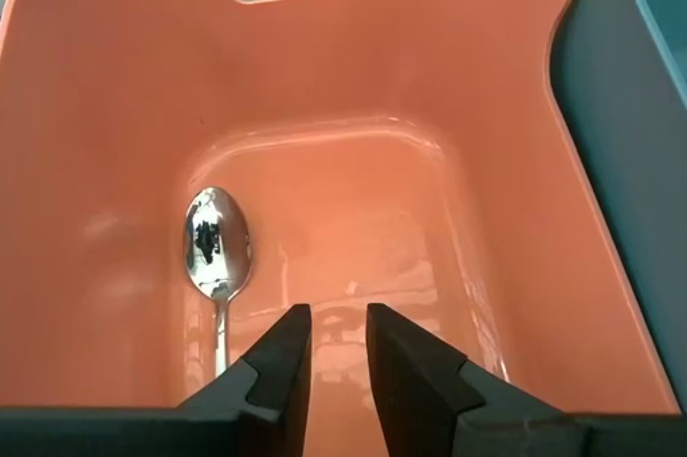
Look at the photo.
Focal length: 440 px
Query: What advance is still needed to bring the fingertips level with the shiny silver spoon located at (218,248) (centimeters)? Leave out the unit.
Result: 9.2
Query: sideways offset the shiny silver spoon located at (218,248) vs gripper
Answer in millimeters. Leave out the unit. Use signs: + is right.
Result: -47
